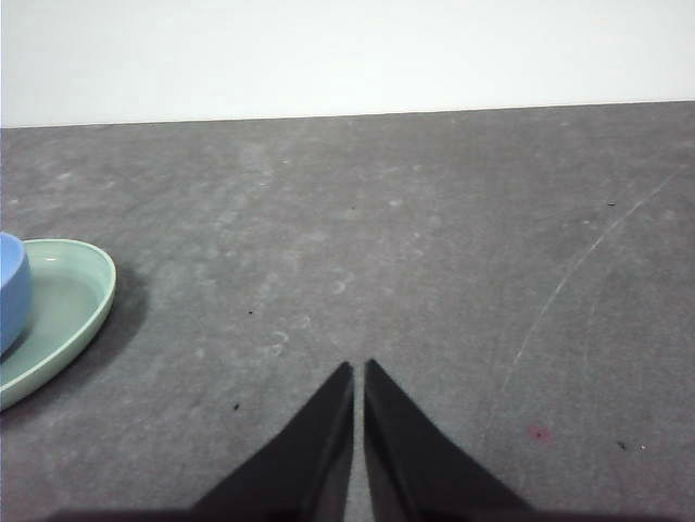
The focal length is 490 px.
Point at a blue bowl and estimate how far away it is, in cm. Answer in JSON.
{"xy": [15, 294], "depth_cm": 29.6}
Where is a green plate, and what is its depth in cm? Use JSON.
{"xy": [73, 274], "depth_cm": 38.0}
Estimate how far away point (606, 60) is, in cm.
62.7
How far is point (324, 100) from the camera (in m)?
0.703
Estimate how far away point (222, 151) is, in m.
0.623
